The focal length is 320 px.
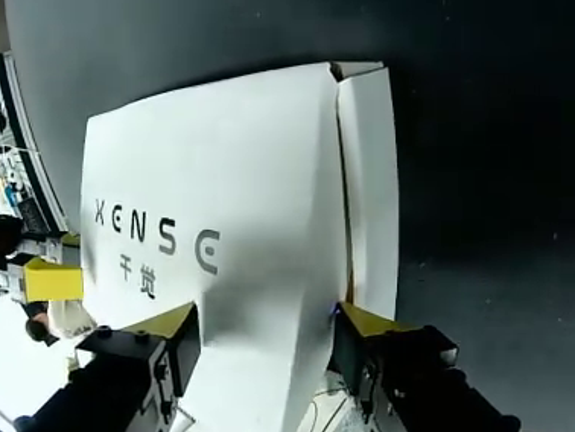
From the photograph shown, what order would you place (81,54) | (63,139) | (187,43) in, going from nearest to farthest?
(187,43) < (81,54) < (63,139)

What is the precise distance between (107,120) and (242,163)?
0.129 m

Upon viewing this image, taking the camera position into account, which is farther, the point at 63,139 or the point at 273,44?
the point at 63,139

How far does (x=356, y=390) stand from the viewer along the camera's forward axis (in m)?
0.089

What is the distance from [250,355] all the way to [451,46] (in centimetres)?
13.1

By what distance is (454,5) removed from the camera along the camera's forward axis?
0.080 metres

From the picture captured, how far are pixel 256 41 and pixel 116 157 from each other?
101 mm

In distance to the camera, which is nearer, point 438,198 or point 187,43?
point 438,198

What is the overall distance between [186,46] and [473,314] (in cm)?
20.7

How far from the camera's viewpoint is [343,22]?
4.15 inches

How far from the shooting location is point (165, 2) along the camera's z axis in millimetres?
148

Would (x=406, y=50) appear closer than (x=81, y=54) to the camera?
Yes

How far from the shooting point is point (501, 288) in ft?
0.383

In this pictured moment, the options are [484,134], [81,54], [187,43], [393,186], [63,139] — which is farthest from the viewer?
[63,139]

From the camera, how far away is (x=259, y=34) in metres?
0.128

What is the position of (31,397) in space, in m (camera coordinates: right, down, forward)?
(-2.848, 2.157, 2.310)

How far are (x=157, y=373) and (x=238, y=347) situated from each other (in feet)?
0.148

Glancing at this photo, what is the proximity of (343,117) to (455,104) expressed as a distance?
45mm

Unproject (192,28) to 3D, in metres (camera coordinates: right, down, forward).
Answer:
(-0.051, -0.102, 0.147)

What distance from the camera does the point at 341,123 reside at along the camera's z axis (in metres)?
0.094

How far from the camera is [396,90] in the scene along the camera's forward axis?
0.355ft

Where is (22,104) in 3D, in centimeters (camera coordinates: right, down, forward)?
(-104.3, -42.5, 88.1)

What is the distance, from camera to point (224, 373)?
12.0 centimetres
